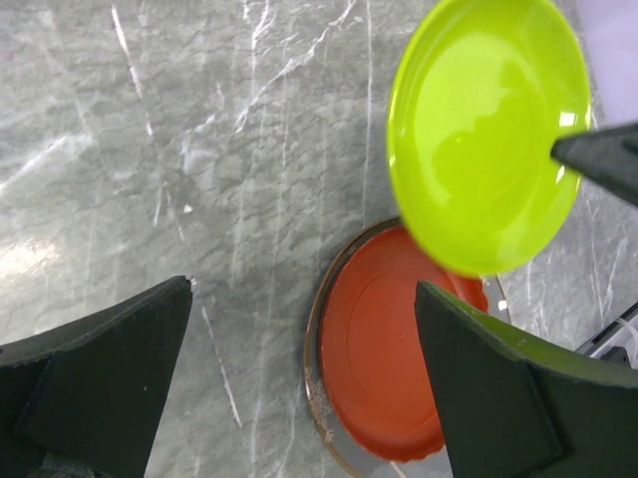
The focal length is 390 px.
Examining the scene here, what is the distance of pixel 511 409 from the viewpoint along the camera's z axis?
0.245 ft

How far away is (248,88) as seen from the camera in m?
0.285

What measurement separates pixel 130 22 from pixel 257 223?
0.154 meters

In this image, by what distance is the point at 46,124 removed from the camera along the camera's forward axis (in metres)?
0.222

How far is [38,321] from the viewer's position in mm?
210

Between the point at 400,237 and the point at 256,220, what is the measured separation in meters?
0.114

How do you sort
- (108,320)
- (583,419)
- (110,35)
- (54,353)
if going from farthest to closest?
(110,35) → (108,320) → (54,353) → (583,419)

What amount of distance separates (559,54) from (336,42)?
0.175 metres

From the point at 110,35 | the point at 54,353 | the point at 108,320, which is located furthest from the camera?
the point at 110,35

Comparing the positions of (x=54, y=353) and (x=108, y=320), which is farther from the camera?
(x=108, y=320)

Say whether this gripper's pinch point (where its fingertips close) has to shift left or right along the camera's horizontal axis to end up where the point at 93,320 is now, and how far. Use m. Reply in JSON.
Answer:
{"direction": "left", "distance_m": 0.051}

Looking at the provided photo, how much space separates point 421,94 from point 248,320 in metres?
0.177

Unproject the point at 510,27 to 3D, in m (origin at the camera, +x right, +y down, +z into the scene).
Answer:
(0.105, -0.117, 0.210)

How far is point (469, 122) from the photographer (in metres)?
0.218

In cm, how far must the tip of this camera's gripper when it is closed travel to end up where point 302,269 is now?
14.1

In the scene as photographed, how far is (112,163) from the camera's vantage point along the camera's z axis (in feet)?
0.775

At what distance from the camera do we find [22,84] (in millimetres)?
218

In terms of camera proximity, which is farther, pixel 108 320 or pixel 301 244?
pixel 301 244

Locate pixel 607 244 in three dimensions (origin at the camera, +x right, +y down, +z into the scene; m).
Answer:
(0.380, 0.004, 0.506)

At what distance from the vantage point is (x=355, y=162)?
0.324 metres

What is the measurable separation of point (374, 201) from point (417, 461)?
0.204 m

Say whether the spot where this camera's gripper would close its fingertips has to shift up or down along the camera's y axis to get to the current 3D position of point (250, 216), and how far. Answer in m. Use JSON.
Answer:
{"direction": "up", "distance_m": 0.035}

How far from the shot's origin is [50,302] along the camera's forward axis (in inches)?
8.41

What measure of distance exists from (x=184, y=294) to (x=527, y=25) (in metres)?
0.223

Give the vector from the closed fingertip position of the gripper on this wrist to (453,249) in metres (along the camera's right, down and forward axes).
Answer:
(0.078, -0.013, 0.059)

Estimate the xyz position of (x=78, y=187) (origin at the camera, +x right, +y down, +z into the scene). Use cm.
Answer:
(-14.0, -3.2, 22.6)

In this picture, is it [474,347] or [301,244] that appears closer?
[474,347]
